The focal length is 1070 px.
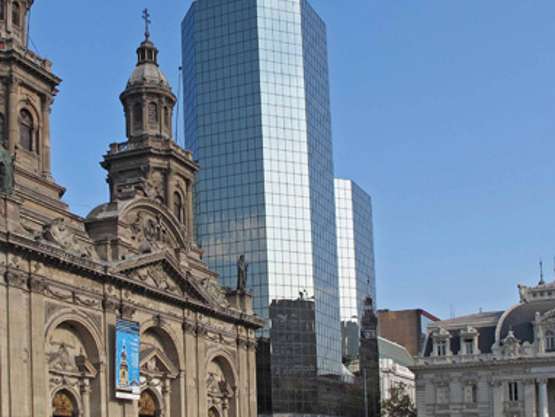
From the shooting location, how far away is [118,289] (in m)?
59.9

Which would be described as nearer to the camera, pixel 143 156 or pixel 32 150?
pixel 32 150

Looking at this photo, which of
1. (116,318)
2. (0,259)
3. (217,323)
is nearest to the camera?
(0,259)

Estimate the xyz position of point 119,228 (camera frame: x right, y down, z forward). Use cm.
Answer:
(-934, 121, 6277)

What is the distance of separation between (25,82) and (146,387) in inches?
769

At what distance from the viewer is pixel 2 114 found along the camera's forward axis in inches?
2405

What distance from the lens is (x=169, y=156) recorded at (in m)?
78.9

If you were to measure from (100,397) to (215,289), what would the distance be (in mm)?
20560

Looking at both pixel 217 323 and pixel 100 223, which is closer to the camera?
pixel 100 223

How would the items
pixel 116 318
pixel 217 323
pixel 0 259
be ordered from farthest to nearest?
1. pixel 217 323
2. pixel 116 318
3. pixel 0 259

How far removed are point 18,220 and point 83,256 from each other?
6.06m

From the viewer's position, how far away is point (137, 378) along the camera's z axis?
59.8m

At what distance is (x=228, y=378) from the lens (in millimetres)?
76697

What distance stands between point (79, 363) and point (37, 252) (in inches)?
316

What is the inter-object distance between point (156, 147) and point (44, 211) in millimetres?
20350

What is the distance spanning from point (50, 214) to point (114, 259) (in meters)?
4.58

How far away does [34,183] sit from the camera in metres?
60.8

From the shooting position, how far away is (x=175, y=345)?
220 feet

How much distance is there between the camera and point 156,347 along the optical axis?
213ft

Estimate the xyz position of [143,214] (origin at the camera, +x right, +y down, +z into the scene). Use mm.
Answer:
(-8436, 368, 66572)

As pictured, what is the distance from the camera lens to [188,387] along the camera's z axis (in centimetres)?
6798

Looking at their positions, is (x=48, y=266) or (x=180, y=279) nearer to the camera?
(x=48, y=266)

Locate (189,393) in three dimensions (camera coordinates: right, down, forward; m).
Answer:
(-5.62, 11.78, 67.99)
